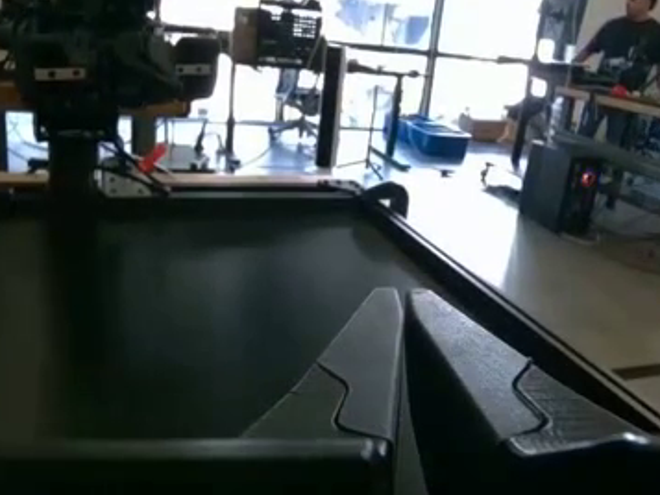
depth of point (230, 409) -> 39.4 centimeters.
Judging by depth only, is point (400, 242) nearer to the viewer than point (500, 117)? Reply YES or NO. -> YES.
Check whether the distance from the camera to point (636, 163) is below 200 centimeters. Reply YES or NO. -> NO.
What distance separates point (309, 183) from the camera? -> 85.6 centimeters.
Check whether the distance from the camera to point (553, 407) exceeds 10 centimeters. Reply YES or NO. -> NO.
